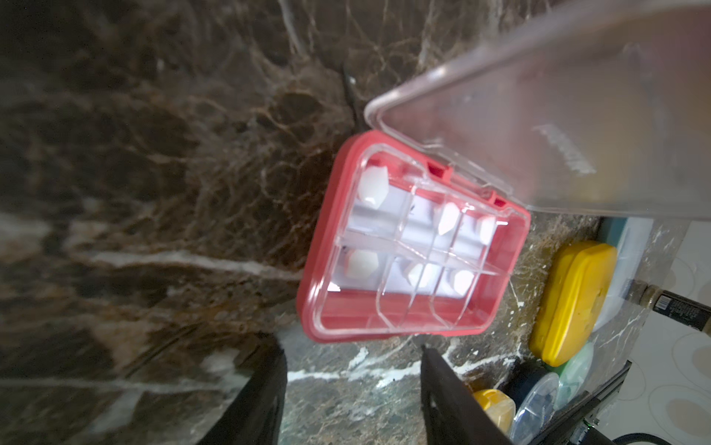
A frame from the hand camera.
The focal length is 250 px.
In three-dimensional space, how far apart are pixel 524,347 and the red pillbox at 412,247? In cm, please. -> Roughly 19.8cm.
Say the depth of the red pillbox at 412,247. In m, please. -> Roughly 0.101m.
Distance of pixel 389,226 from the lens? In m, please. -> Roughly 0.095m.
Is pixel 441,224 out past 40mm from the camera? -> Yes.
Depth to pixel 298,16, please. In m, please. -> Roughly 0.071m.
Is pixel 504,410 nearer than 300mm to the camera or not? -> Yes.
